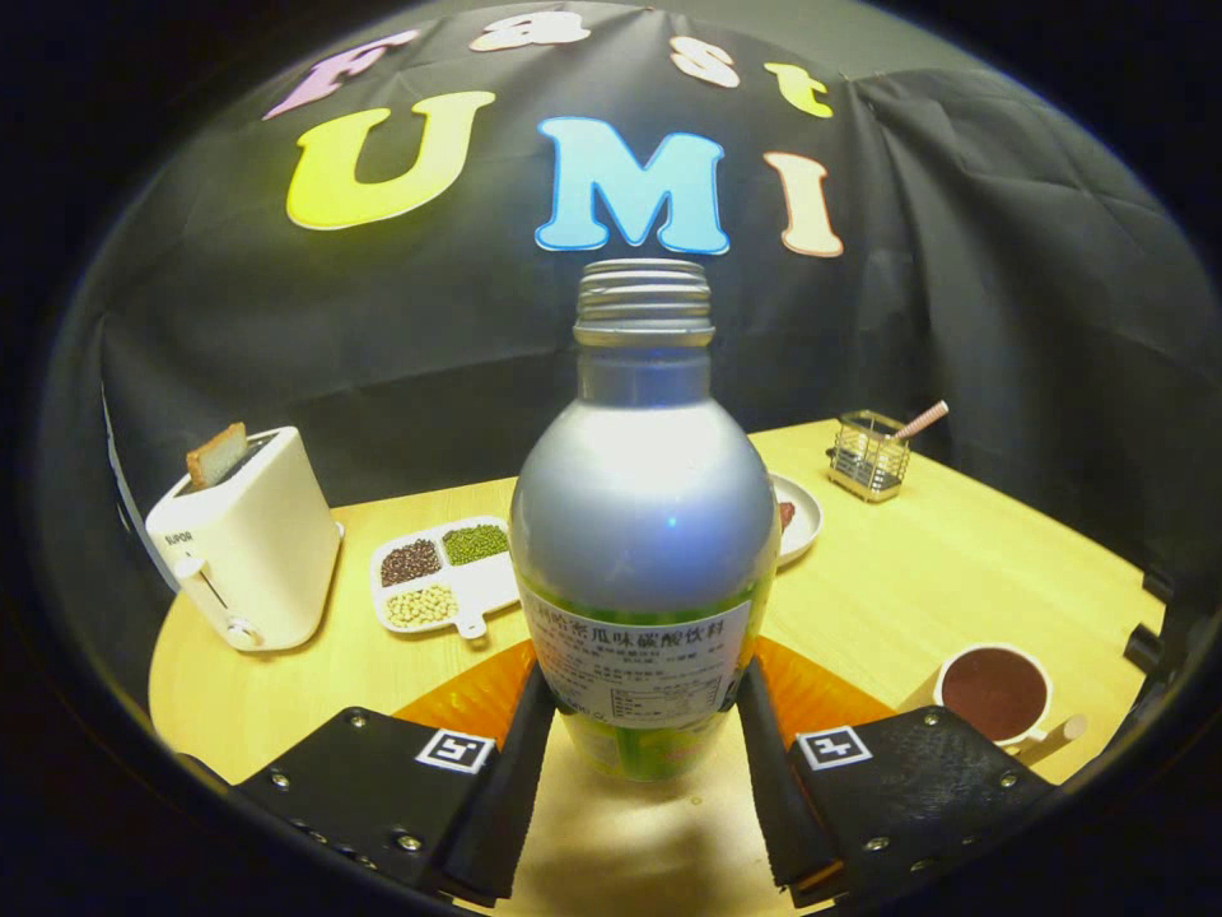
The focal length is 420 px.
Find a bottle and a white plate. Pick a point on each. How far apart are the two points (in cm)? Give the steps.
Bottle: at (643, 501), depth ≈ 7.4 cm
White plate: at (802, 530), depth ≈ 40.8 cm
Gap across the image ≈ 17.2 cm
Depth gap = 40.8 − 7.4 = 33.4 cm
Distance = √(gap across the image² + depth gap²) = √(17.2² + 33.4²) = 37.6 cm
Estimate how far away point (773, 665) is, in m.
0.114
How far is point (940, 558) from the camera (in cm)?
35.7
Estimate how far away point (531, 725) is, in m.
0.090
